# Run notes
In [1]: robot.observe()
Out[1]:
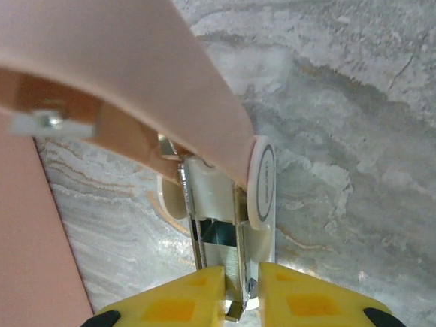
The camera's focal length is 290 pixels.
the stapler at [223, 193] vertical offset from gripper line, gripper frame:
3.4 cm up
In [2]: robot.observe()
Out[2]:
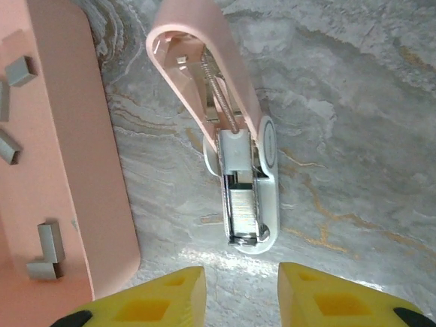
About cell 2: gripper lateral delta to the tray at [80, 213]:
7.3 cm to the left
